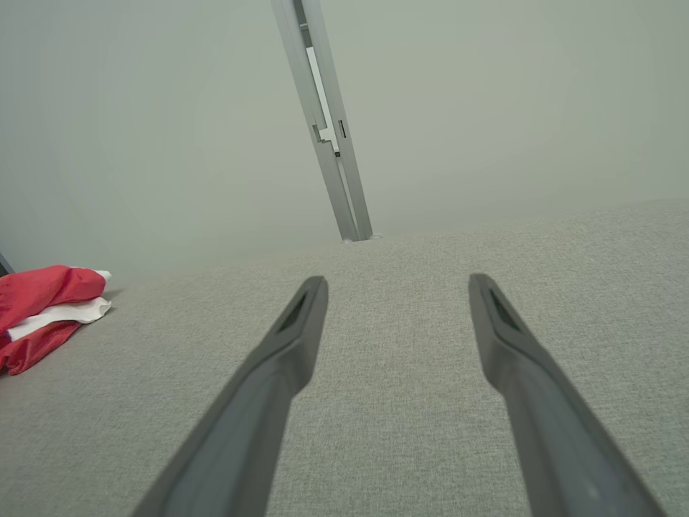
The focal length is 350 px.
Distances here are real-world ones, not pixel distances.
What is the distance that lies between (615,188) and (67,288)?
0.958 metres

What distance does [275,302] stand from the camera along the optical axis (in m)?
0.398

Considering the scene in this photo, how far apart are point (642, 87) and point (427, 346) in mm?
686

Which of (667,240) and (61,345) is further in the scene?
(61,345)

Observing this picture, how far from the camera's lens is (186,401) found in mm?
304

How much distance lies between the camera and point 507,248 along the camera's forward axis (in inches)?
14.92

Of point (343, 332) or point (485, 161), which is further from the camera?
point (485, 161)

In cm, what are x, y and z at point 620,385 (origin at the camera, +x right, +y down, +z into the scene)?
(17.7, 8.2, 20.7)

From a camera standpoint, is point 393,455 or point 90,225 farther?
point 90,225

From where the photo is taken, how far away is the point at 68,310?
0.487 metres

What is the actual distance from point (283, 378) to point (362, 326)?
24.5 cm

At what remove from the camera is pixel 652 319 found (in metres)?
0.242

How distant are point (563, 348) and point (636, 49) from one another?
64.7 cm

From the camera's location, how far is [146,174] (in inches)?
33.55

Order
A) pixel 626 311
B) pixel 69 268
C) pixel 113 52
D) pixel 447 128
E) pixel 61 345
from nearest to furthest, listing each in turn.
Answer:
pixel 626 311, pixel 61 345, pixel 69 268, pixel 447 128, pixel 113 52

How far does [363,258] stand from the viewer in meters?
0.446

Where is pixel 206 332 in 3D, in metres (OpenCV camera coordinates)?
(-0.141, 0.076, 0.384)

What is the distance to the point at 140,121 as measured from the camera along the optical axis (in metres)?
0.796

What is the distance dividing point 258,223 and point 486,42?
23.80 inches

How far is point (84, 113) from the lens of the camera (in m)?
0.810

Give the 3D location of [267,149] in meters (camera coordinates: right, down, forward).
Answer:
(-0.161, -0.231, 0.773)

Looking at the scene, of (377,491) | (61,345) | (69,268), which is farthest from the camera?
(69,268)

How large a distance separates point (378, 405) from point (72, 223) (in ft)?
3.333
